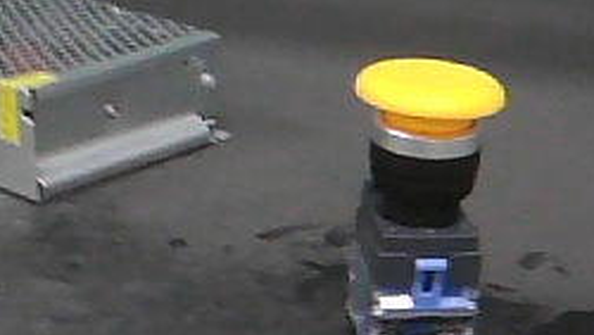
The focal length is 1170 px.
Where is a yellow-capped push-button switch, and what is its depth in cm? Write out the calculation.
Pixel: (424, 98)
Edges: (359, 97), (504, 97)
Size in pixels = 504 − 359 = 145 px
True size ≈ 3.8 cm
Distance = focal length × true size / size in pixels = 1170 × 3.8 / 145 = 30.7 cm
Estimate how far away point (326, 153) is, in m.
0.47
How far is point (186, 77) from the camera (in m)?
0.45
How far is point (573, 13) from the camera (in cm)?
72.8
